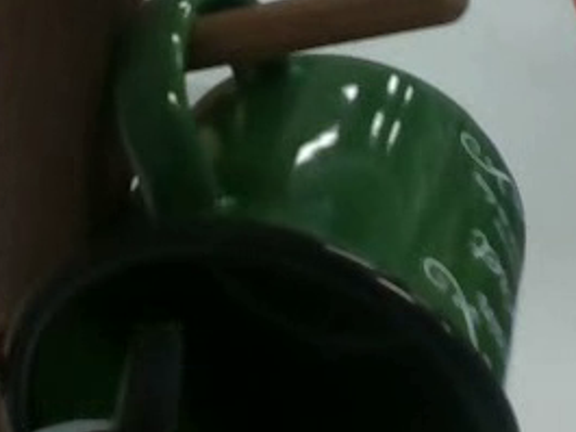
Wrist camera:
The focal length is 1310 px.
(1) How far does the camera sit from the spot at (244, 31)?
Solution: About 21.8 centimeters from the camera.
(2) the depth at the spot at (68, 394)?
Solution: The camera is 24.9 centimeters from the spot at (68, 394).
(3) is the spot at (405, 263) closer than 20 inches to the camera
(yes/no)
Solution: yes
